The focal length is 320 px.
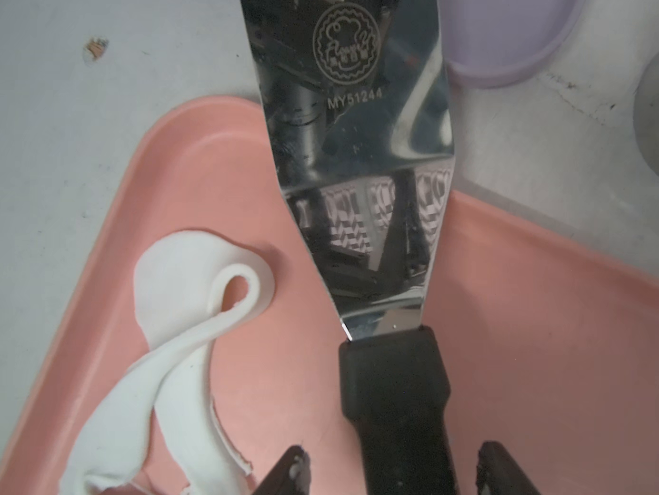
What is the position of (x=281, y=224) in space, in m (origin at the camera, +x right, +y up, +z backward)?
(-0.018, 0.008, -0.132)

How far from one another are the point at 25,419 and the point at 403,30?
0.179 m

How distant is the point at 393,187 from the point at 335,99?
2.9 cm

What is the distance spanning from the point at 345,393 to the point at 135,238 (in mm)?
106

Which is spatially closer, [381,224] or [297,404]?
[381,224]

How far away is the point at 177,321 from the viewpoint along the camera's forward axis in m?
0.130

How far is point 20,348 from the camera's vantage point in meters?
0.146

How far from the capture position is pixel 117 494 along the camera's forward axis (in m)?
0.126

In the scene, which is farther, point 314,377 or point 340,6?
point 314,377

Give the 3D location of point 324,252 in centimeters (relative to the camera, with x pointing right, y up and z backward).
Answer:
(-0.1, -0.2, -10.0)

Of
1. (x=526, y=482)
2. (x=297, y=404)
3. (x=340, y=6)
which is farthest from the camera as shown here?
(x=297, y=404)

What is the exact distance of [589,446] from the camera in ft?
0.334

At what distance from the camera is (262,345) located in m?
0.127

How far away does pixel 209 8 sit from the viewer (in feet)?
0.496

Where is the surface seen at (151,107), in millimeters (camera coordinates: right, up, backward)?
(-74, 55, -150)

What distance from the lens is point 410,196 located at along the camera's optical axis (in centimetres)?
9.7

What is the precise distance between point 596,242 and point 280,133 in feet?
0.396

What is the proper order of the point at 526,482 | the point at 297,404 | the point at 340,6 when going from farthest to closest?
the point at 297,404 → the point at 340,6 → the point at 526,482

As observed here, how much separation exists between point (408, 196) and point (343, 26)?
0.049 m

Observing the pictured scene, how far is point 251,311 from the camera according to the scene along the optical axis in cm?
12.1

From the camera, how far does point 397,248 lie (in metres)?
0.098

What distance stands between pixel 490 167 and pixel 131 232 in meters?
0.147

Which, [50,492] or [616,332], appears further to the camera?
[50,492]
